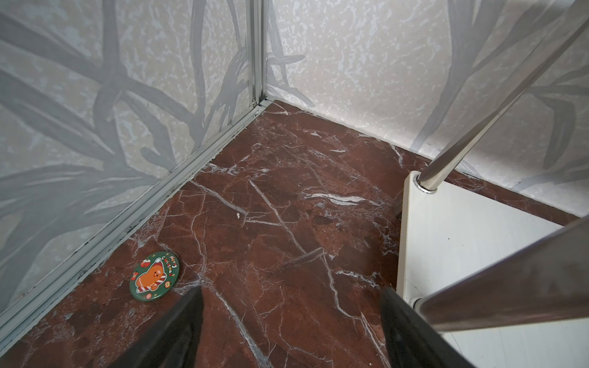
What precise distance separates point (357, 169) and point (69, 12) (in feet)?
1.318

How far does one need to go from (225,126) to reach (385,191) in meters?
0.368

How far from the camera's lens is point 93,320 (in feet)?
0.669

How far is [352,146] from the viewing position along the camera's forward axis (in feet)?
1.369

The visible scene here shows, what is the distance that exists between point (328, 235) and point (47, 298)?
315mm

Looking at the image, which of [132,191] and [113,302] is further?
[132,191]

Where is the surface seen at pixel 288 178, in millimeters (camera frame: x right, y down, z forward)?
(-9, -8, 347)

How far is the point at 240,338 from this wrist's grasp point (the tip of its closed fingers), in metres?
0.158

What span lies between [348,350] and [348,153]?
29.0 cm

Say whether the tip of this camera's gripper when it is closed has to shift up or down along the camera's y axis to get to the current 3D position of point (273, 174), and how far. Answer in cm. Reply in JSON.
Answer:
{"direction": "up", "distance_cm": 6.5}

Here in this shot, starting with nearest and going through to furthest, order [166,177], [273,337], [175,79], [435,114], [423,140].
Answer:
[273,337] → [175,79] → [166,177] → [435,114] → [423,140]

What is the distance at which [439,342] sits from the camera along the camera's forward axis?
0.208 ft

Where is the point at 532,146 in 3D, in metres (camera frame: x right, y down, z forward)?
(0.426, -0.061, 0.368)

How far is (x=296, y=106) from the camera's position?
0.519 metres

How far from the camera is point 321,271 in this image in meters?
0.259

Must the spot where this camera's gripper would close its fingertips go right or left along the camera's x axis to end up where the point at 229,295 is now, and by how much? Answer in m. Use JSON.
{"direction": "left", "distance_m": 0.071}

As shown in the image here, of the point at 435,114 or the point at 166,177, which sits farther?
the point at 435,114

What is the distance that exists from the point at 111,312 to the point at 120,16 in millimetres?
303

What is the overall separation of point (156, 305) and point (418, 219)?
0.303 m

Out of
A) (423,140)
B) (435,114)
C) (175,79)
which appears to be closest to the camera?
(175,79)

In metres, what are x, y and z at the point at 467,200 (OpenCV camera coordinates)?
(0.227, 0.021, 0.269)

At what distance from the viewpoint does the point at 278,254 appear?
0.266 metres

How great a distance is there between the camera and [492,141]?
1.281 ft

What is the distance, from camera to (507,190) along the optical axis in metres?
0.388

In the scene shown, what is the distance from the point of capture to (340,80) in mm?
440

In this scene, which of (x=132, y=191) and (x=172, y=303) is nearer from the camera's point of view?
(x=172, y=303)

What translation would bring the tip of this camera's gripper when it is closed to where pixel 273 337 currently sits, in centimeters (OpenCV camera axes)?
(-2.0, 9.8, 11.8)
